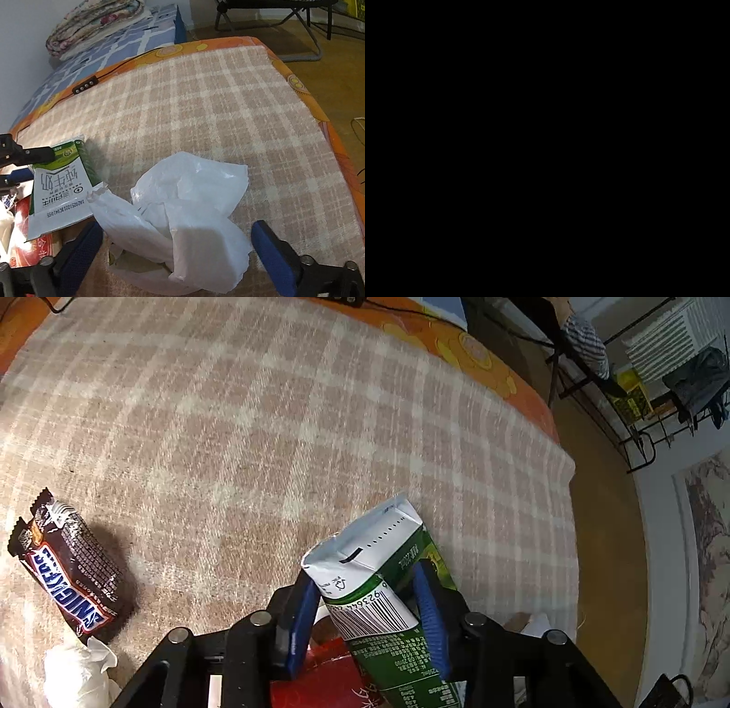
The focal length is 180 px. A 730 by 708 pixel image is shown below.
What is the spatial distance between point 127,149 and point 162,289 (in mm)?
152

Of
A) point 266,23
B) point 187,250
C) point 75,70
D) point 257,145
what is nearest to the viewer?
point 187,250

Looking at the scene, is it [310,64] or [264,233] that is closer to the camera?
[264,233]

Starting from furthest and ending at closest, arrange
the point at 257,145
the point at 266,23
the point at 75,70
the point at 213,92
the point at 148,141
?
the point at 266,23
the point at 75,70
the point at 213,92
the point at 148,141
the point at 257,145

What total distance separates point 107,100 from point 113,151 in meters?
0.126

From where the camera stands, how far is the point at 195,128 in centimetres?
19.5

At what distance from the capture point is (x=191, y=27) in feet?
4.481

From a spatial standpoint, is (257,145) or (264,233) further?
(257,145)

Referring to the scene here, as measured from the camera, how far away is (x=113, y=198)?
98mm

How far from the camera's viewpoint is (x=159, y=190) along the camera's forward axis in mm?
121

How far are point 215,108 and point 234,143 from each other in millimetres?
55

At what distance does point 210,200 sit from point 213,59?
0.782 feet

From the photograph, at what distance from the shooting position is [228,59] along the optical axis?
0.862 ft

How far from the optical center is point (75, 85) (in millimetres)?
428

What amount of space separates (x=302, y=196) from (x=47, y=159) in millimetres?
254

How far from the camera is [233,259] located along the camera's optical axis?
79 mm

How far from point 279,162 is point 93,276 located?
199 millimetres

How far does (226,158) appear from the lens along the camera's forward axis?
0.165 m

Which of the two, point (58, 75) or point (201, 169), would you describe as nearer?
point (201, 169)

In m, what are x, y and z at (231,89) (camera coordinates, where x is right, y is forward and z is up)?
(0.062, 0.222, 0.077)

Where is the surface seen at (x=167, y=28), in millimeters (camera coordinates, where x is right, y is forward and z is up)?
(-49, 564, 438)

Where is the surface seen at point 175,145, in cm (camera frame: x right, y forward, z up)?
(-0.7, 18.8, 0.3)

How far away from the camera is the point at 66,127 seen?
283 mm
